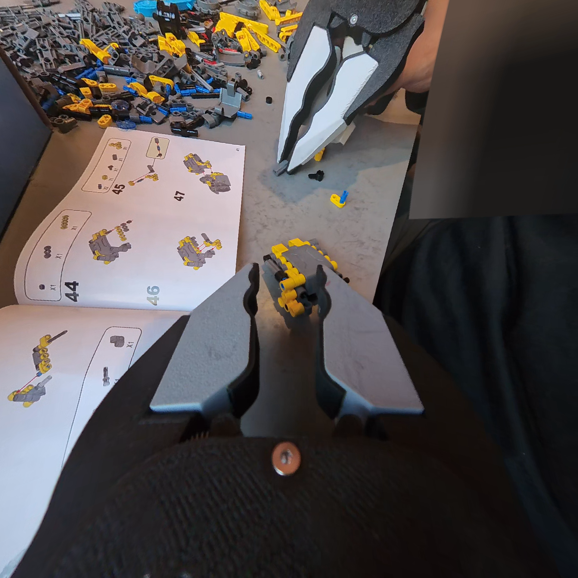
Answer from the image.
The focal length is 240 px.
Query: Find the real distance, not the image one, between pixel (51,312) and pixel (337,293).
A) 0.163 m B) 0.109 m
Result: A)
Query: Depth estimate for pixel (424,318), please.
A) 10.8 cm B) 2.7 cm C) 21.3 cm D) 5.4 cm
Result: C)
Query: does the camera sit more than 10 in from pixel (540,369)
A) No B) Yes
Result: A)
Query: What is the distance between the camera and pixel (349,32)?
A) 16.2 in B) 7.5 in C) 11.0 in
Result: B)
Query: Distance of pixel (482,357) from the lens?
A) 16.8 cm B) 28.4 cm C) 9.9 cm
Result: A)
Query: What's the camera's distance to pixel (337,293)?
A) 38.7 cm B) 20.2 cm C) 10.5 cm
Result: C)
